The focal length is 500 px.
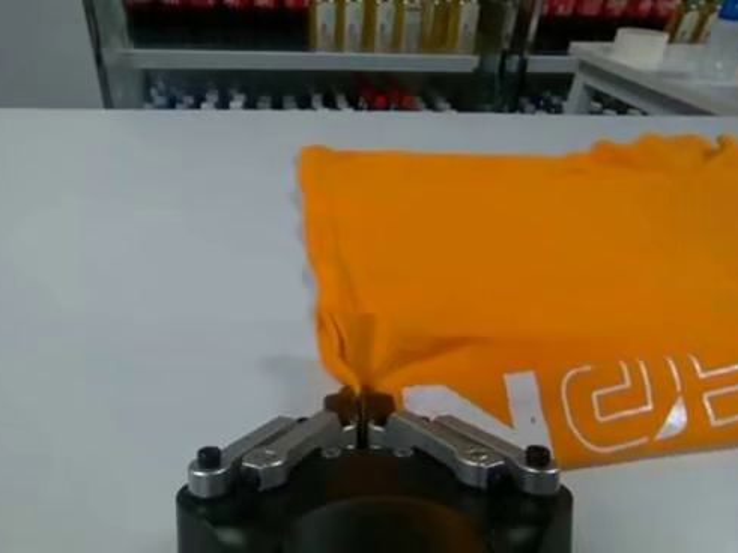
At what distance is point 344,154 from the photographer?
47.4 cm

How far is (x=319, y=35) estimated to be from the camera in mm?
1186

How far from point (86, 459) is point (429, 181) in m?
0.345

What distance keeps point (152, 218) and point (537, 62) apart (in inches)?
47.58

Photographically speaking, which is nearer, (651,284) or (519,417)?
(519,417)

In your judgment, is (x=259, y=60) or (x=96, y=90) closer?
(x=259, y=60)

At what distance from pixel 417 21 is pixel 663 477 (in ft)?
4.004

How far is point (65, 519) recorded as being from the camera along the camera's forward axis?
0.178 meters

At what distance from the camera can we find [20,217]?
13.84 inches

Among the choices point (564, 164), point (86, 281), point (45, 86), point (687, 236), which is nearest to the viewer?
point (86, 281)

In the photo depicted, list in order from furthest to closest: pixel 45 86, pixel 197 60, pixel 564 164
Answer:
pixel 45 86 > pixel 197 60 > pixel 564 164

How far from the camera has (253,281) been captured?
1.023 ft

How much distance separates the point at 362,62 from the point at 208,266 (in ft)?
3.412

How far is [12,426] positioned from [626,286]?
35.9 centimetres

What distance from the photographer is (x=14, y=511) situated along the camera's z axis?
0.581 ft

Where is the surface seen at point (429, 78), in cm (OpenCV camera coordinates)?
(17.4, -58.3, 149.1)

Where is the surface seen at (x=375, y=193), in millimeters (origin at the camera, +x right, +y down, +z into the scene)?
(4, -70, 421)

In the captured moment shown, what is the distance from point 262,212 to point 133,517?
250mm

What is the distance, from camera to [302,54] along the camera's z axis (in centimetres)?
117.6

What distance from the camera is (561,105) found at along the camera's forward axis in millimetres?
1467

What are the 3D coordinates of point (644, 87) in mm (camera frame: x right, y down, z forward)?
(523, -360, 995)

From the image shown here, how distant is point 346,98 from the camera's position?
139.5cm

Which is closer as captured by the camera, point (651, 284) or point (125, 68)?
point (651, 284)
